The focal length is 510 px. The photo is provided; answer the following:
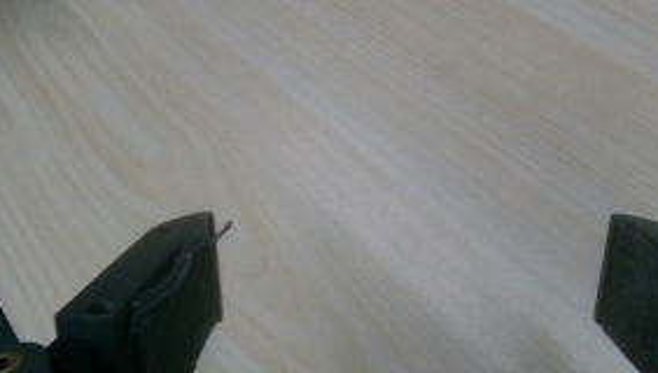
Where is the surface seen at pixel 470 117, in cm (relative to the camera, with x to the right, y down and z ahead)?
(4.4, -2.1, 15.7)

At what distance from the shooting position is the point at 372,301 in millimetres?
133

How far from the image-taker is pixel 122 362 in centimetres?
6.6

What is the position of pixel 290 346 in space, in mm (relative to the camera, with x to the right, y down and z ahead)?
(-10, 42, 131)

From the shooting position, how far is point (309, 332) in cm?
13.2

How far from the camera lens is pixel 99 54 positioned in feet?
0.667

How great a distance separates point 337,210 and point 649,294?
8.8 centimetres

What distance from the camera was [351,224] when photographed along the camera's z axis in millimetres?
145

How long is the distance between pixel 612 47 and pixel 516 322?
0.099 metres

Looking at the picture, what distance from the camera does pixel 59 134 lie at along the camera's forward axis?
0.186m

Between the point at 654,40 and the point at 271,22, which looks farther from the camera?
the point at 271,22

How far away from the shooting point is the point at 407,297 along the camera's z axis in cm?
13.1

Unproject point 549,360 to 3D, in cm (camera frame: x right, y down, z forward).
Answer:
(5.3, 4.2, 11.7)

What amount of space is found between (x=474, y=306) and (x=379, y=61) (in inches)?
3.57

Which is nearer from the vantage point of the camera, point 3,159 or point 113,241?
point 113,241

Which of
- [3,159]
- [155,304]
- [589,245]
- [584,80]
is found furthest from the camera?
[3,159]

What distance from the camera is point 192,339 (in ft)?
0.270

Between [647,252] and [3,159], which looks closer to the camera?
[647,252]

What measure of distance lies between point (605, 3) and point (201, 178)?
149 mm

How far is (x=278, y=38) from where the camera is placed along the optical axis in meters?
0.190

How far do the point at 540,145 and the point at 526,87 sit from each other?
2.3 centimetres

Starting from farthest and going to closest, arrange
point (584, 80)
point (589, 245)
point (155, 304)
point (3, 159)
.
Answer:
point (3, 159), point (584, 80), point (589, 245), point (155, 304)

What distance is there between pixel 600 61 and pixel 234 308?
0.137 meters
